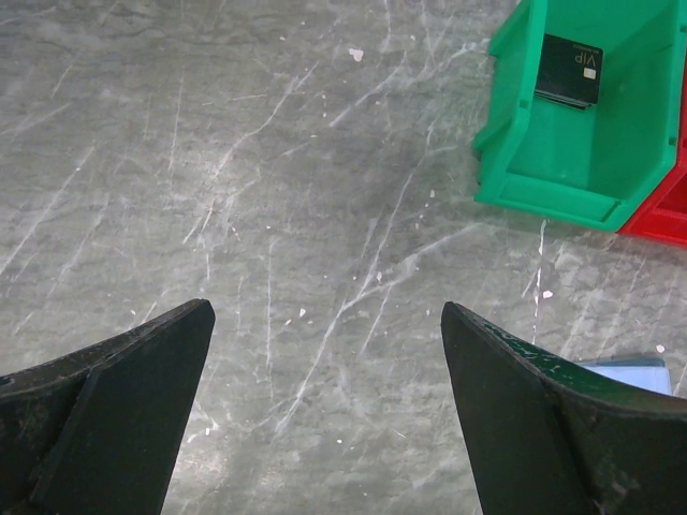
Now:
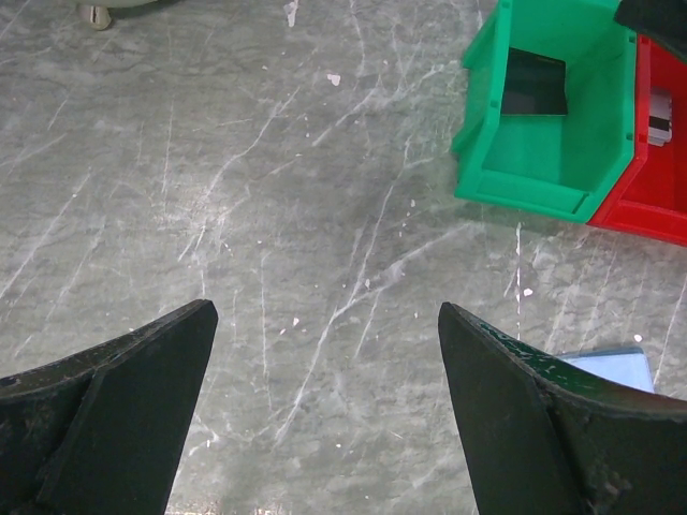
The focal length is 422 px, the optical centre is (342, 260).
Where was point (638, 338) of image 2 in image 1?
[660, 349]
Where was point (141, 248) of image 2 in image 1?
[145, 228]
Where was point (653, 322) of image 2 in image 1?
[678, 333]
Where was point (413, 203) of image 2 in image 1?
[433, 193]
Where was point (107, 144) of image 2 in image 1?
[113, 115]
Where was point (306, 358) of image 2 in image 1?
[311, 351]
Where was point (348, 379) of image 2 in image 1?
[353, 374]
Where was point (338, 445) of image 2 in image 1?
[339, 441]
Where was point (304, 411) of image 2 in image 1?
[306, 404]
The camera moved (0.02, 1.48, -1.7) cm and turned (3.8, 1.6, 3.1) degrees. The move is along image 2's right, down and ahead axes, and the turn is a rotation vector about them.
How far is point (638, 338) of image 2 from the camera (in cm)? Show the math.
Match in image 1: (660, 349)
Lens distortion: small
Without the rotation = (660, 349) rotated by (-3.8, -1.6, -3.1) degrees = (651, 359)
Disparity in y = 359 - 338 = 21 px
Pixels from centre = 359 - 260 = 99 px
Depth = (focal length * move down - pixels from centre * move ahead) / disparity = (422 * 1.48 - 99 * (-1.7)) / 21 = (624.56 - (-168.3)) / 21 = 792.86 / 21 = 37.8 cm
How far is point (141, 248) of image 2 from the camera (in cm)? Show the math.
Match in image 1: (145, 228)
Lens distortion: small
Without the rotation = (145, 228) rotated by (-3.8, -1.6, -3.1) degrees = (130, 267)
Disparity in y = 267 - 248 = 19 px
Pixels from centre = 267 - 260 = 7 px
Depth = (focal length * move down - pixels from centre * move ahead) / disparity = (422 * 1.48 - 7 * (-1.7)) / 19 = (624.56 - (-11.9)) / 19 = 636.46 / 19 = 33.5 cm
